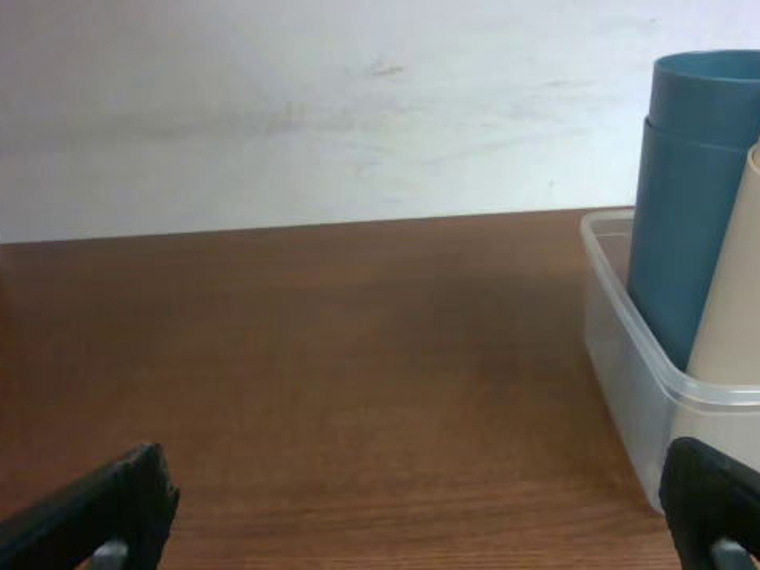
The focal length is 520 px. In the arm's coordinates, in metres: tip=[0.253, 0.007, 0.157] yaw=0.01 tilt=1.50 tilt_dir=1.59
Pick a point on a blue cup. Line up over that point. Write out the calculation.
Blue cup: at (711, 92)
Where the gripper would land: below the image
Error right in the image ≈ 0.136 m
Error up in the image ≈ 0.185 m
Image right, in the arm's axes = (cos(yaw), sin(yaw)) = (cos(0.01), sin(0.01)) = (1.000, 0.010)
Image up, in the arm's axes = (-sin(yaw), cos(yaw)) = (-0.010, 1.000)
Move = error right × image right + error up × image up = 0.136 × (1.000, 0.010) + 0.185 × (-0.010, 1.000) = (0.134, 0.186) m
New position = tip + move = (0.253, 0.007) + (0.134, 0.186) = (0.387, 0.193) m
Distance to move = √(0.134² + 0.186²) = 0.229 m
Lined up already (within 0.02 m)? 0.229 ≥ 0.02, so no
